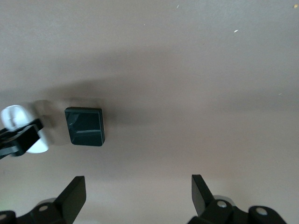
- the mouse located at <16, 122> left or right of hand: left
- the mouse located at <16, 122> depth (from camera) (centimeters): 35.4
